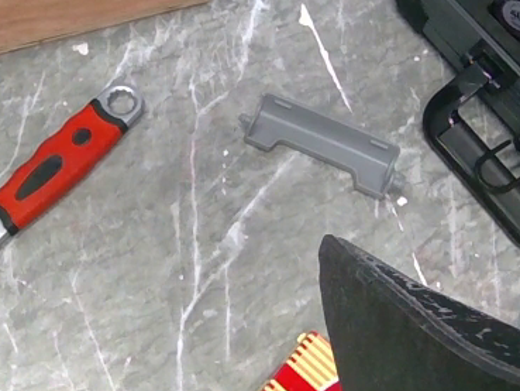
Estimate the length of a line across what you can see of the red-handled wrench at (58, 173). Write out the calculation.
Physical size ≈ 3.5 cm
Edges: (36, 151), (72, 187)
Apparent size = √((72 − 36)² + (187 − 151)²) = 51 px
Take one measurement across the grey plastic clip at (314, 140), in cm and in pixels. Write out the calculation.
Physical size ≈ 10.8 cm
Edges: (254, 115), (397, 176)
Apparent size = √((397 − 254)² + (176 − 115)²) = 155 px
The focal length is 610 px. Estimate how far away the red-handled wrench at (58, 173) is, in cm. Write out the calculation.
Distance from the camera = focal length × physical size ÷ apparent size = 610 × 3.5 ÷ 51 = 41.9 cm
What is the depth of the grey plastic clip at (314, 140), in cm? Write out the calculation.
Distance from the camera = focal length × physical size ÷ apparent size = 610 × 10.8 ÷ 155 = 42.5 cm
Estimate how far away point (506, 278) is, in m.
0.407
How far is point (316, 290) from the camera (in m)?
0.399
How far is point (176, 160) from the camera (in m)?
0.431
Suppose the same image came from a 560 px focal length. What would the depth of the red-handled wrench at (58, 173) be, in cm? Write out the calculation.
Distance from the camera = focal length × physical size ÷ apparent size = 560 × 3.5 ÷ 51 = 38.4 cm
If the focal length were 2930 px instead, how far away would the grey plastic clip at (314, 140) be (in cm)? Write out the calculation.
Distance from the camera = focal length × physical size ÷ apparent size = 2930 × 10.8 ÷ 155 = 204.2 cm
